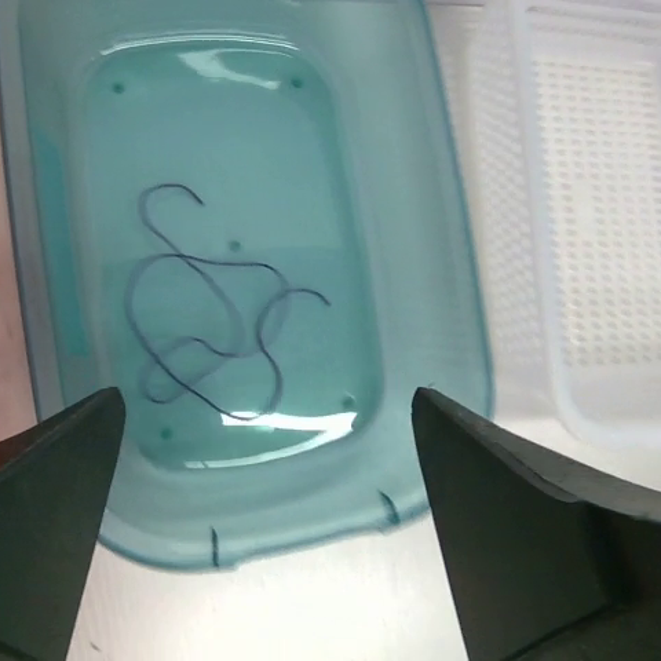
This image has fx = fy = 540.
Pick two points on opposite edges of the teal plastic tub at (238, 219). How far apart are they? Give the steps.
Physical size ≈ 25.1 cm
Opposite edges: (21, 296), (467, 234)
Size in pixels = √((467 − 21)² + (296 − 234)²) = 450 px
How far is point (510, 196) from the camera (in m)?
0.331
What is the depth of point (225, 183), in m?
0.378
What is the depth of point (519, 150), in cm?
31.6
